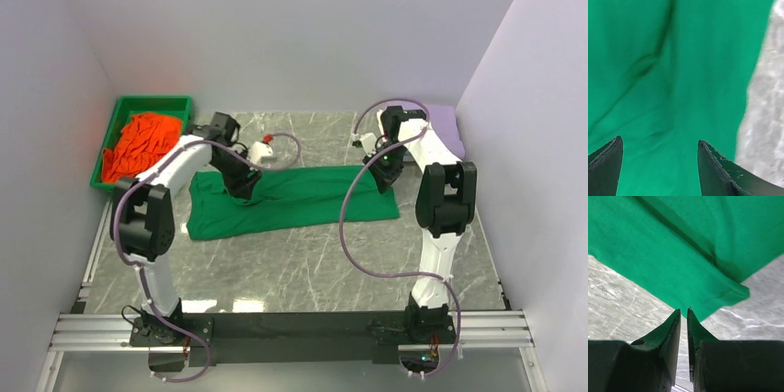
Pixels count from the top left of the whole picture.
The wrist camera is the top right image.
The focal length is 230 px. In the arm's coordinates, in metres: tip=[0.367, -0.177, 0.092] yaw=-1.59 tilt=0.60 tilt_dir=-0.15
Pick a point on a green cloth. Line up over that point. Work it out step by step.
Green cloth: at (652, 64)
Going straight down, the gripper lands at: (656, 113)
Offset right in the image ≈ -0.003 m
Offset up in the image ≈ 0.047 m
Image right, in the arm's axes = (cos(yaw), sin(yaw)) = (cos(-1.59), sin(-1.59)) = (-0.019, -1.000)
Image up, in the arm's axes = (-sin(yaw), cos(yaw)) = (1.000, -0.019)
Move = offset right × image right + offset up × image up = -0.003 × (-0.019, -1.000) + 0.047 × (1.000, -0.019) = (0.047, 0.002) m
Goal = tip + move = (0.367, -0.177) + (0.047, 0.002) = (0.414, -0.175) m
Length of the move = √(0.047² + 0.002²) = 0.047 m
Lined up before moving (within 0.02 m)? 0.047 ≥ 0.02, so no
